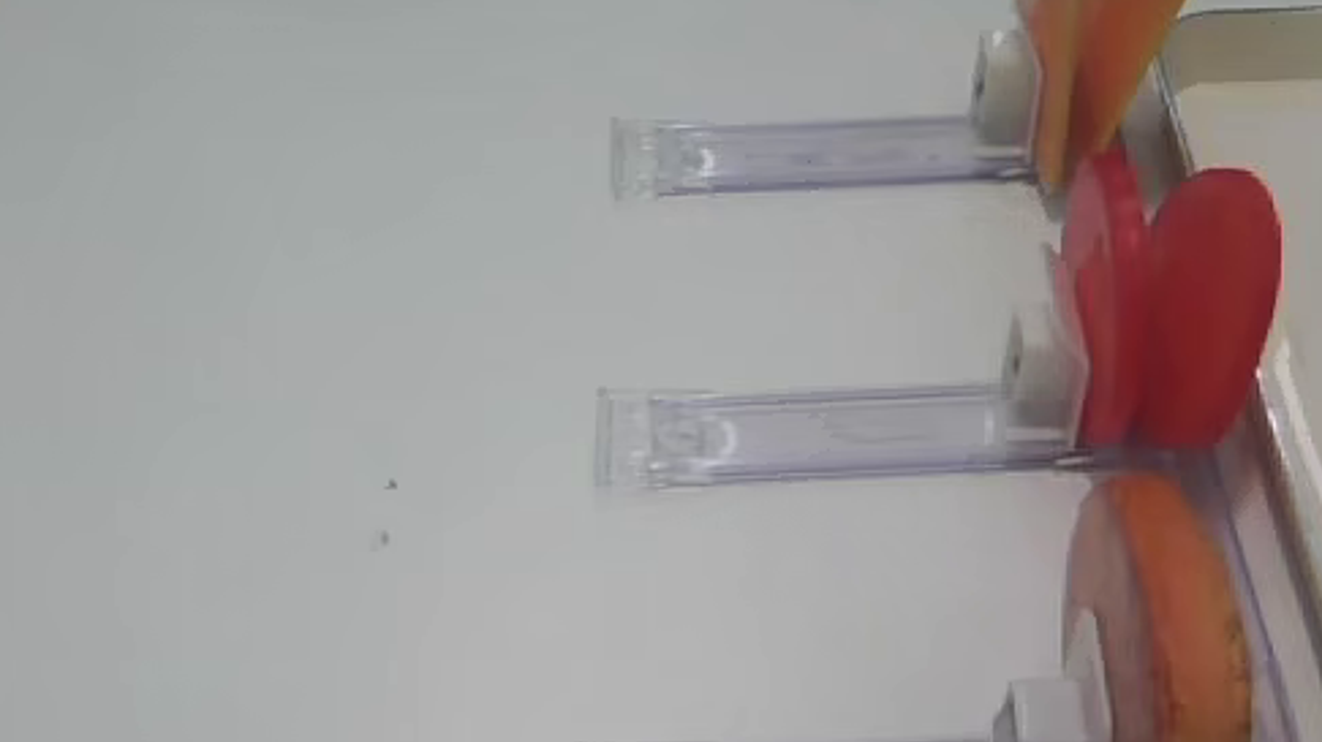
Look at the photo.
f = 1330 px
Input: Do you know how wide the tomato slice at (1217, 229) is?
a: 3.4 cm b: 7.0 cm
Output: a
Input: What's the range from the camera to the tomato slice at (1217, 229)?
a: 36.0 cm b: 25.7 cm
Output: a
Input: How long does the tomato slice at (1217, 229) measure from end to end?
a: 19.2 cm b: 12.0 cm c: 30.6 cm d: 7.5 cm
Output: d
